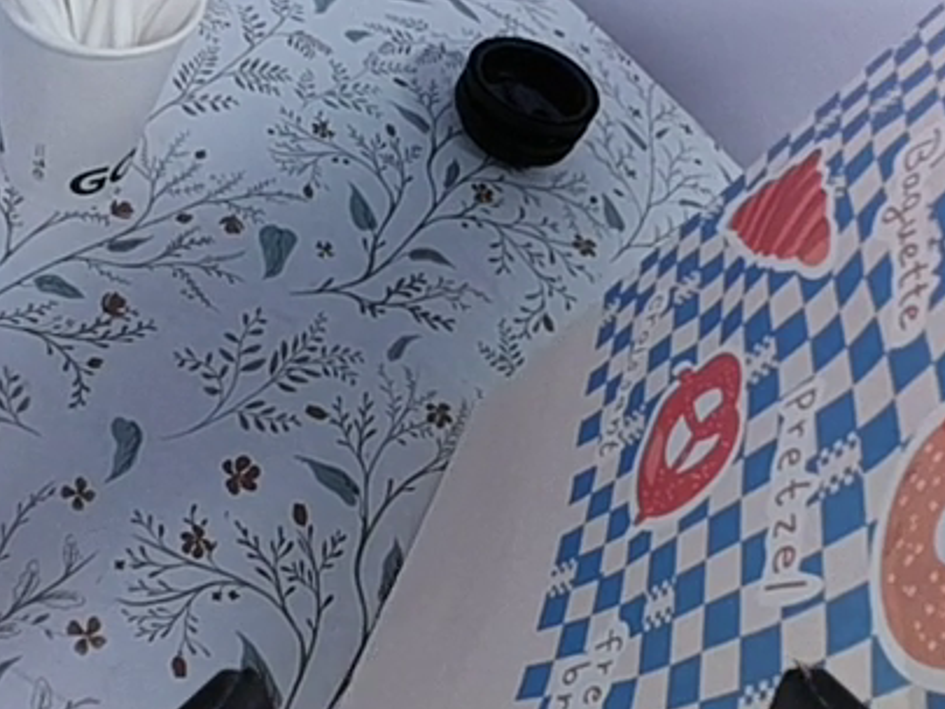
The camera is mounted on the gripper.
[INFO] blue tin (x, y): blue tin not visible
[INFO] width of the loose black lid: 3 in
